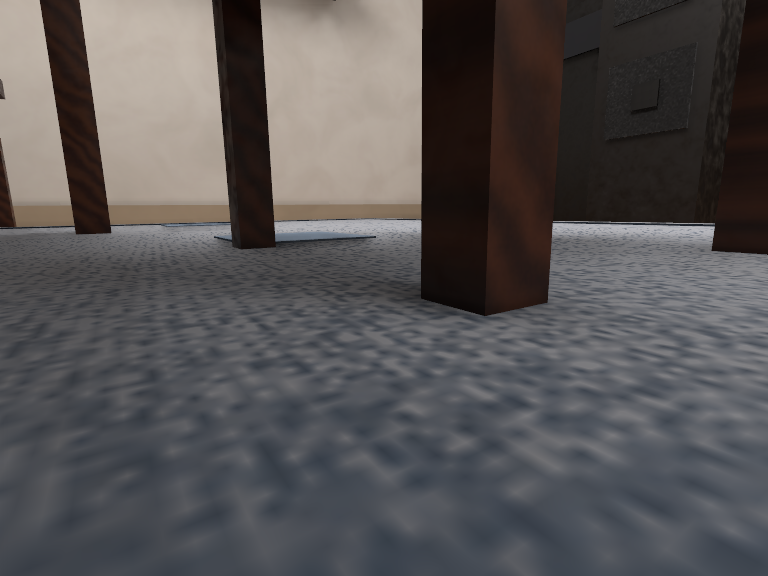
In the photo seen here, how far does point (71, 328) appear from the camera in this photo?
0.540 feet

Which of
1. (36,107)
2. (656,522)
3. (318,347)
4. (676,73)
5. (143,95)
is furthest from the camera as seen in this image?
(143,95)

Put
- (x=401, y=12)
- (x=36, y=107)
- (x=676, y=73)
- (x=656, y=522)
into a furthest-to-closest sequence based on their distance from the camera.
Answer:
(x=401, y=12) → (x=36, y=107) → (x=676, y=73) → (x=656, y=522)

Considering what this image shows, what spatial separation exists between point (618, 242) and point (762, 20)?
24.8 cm

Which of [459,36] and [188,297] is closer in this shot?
[459,36]

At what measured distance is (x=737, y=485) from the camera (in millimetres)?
67

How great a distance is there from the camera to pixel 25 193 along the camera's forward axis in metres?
2.077

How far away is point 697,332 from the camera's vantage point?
149 mm

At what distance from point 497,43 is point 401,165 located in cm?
328.7

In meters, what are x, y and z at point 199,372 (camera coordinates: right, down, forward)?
(-0.054, 0.025, 0.118)

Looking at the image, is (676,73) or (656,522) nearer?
(656,522)

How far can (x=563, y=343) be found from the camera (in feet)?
0.455

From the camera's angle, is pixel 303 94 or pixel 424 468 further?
pixel 303 94

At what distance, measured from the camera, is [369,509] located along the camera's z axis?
0.206 feet

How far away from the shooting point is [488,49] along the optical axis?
0.157 metres

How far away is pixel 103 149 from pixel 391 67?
2.062 metres

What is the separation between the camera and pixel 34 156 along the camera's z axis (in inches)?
81.69

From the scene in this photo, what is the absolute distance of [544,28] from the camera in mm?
169

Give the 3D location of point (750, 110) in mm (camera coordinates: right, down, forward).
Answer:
(343, -166, 379)

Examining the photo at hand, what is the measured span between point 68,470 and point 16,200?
2.732 metres

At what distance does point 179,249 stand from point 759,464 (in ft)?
1.820

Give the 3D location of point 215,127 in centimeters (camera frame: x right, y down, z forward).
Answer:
(-104.5, -99.6, 251.6)

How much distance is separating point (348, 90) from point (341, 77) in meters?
0.096
